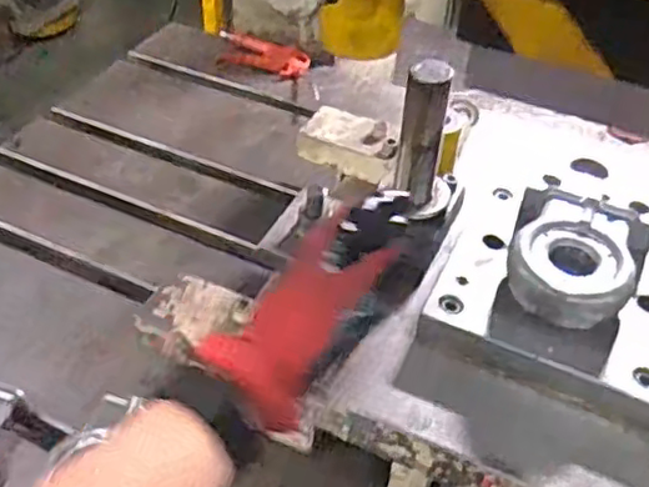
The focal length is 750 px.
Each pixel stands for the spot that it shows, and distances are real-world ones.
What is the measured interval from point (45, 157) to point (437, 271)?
0.53 m

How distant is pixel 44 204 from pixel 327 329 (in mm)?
594

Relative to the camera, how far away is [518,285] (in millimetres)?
636

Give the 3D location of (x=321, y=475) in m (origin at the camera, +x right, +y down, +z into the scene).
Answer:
(-0.003, 0.198, 0.661)

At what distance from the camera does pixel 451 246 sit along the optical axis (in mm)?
702

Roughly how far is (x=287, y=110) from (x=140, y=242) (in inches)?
13.39

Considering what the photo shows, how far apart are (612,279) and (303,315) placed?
13.31 inches

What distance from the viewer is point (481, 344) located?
61.3cm

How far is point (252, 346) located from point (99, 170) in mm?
609

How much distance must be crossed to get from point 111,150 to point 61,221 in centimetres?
15.0

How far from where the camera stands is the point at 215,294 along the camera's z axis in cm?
68.9

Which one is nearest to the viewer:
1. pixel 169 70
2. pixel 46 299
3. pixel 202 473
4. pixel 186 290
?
pixel 202 473

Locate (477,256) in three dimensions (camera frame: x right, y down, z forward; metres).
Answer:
(0.137, 0.011, 0.679)

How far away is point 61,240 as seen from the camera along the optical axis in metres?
0.86

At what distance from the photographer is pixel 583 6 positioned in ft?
1.32

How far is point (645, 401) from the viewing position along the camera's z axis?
58.9cm

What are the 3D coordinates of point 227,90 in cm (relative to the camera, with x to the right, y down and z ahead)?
(-14.3, -22.7, 110.1)

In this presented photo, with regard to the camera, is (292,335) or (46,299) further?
(46,299)

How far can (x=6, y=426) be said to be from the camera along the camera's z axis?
26.38 inches

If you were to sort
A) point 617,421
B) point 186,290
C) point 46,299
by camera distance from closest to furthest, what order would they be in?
point 617,421
point 186,290
point 46,299

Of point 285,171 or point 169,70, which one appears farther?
point 169,70

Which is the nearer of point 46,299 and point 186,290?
point 186,290

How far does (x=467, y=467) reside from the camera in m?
0.58
